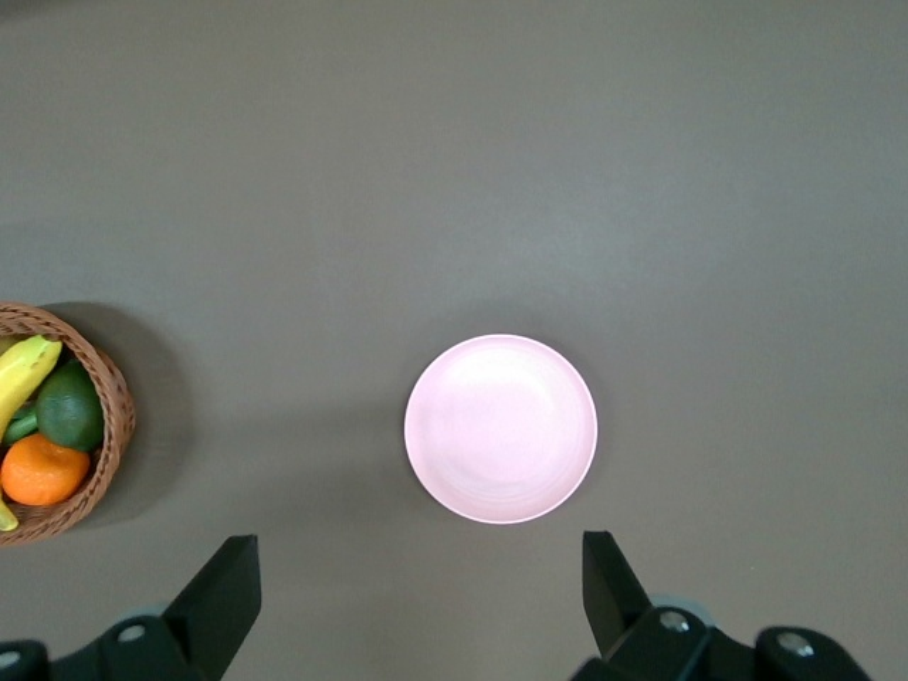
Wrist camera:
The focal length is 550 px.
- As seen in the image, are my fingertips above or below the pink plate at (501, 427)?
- below
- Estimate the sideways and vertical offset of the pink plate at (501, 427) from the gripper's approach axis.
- right 0.061 m, then down 0.077 m
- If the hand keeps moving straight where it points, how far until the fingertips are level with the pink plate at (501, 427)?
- 0.406 m
